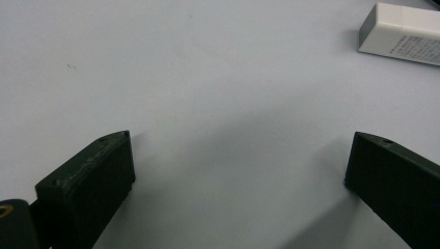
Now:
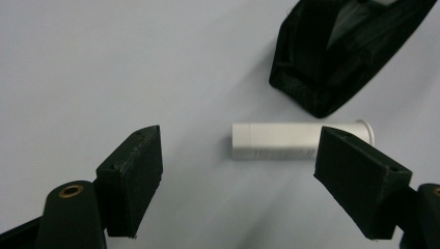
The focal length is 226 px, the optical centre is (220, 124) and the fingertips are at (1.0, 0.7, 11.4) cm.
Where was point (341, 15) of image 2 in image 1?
out of view
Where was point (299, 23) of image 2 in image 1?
out of view
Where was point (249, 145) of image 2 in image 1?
[399, 27]
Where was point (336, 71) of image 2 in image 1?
out of view
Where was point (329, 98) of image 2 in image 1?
out of view
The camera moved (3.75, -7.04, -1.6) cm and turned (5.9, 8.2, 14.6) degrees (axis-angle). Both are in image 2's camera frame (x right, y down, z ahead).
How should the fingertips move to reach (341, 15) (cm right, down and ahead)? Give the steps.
In image 1: out of view, so can't triangulate
Estimated depth ≈ 12.3 cm
Right of the camera = (x - centre x) * depth / focal length = (341 - 220) * 12.3 / 226 = 6.6 cm
Down from the camera = (y - centre y) * depth / focal length = (15 - 124) * 12.3 / 226 = -5.9 cm
From the fingertips = (right, down, depth) - fingertips = (6.6, -5.9, 12.3) - (1.0, 0.7, 11.4) = (5.6, -6.6, 0.9) cm
Between the fingers? no
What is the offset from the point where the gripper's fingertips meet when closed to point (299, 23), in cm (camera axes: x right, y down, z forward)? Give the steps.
In image 1: out of view, so can't triangulate
Estimated depth ≈ 13.4 cm
Right of the camera = (x - centre x) * depth / focal length = (299 - 220) * 13.4 / 226 = 4.7 cm
Down from the camera = (y - centre y) * depth / focal length = (23 - 124) * 13.4 / 226 = -6.0 cm
From the fingertips = (right, down, depth) - fingertips = (4.7, -6.0, 13.4) - (1.0, 0.7, 11.4) = (3.7, -6.7, 2.0) cm
Between the fingers? no
